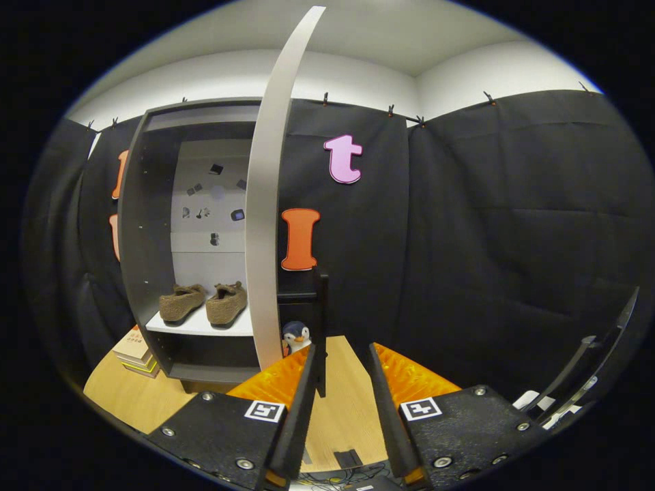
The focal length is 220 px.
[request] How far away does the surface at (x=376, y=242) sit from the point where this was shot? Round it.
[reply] 105 centimeters
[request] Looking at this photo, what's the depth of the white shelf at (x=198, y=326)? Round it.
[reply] 45 centimeters
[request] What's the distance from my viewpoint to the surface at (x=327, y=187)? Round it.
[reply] 96 centimeters
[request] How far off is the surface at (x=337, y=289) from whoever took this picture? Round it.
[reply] 102 centimeters
